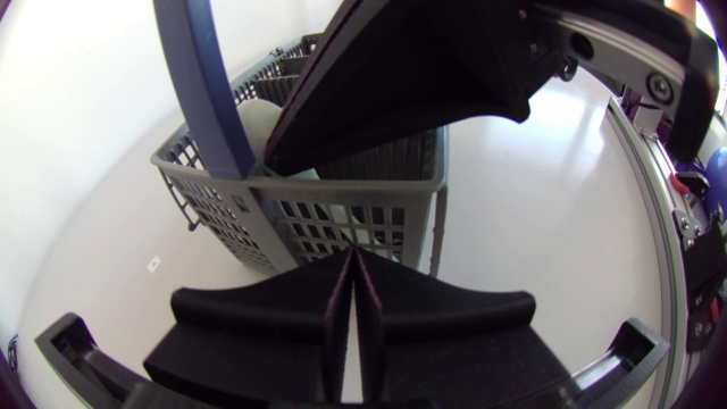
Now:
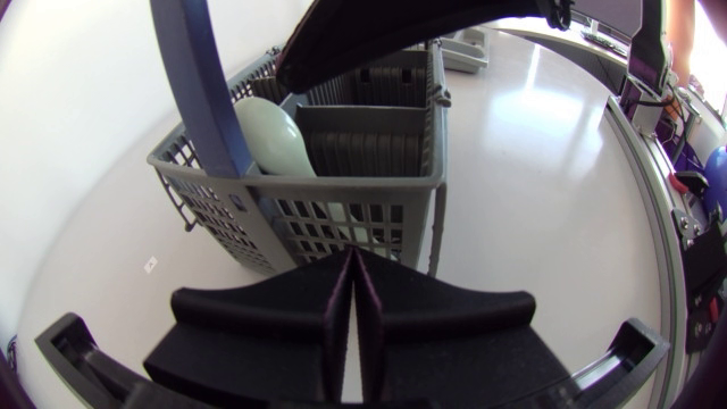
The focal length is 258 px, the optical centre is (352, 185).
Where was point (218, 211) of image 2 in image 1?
[221, 212]
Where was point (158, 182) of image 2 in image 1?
[161, 182]
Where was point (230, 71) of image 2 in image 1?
[233, 71]
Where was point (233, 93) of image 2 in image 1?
[236, 94]
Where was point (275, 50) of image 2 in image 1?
[279, 51]
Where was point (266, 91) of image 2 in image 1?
[269, 91]
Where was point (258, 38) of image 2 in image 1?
[260, 38]
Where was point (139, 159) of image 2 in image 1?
[142, 158]
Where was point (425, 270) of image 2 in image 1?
[426, 271]
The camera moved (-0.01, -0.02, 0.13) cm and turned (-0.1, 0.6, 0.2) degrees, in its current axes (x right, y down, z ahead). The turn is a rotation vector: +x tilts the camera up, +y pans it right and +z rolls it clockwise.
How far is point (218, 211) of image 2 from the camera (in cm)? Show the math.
Match in image 1: (221, 212)
Lens distortion: too large to triangulate
Estimated depth ≈ 12.2 cm
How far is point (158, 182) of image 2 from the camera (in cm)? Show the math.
Match in image 1: (161, 182)
Lens distortion: too large to triangulate
Estimated depth ≈ 29.8 cm
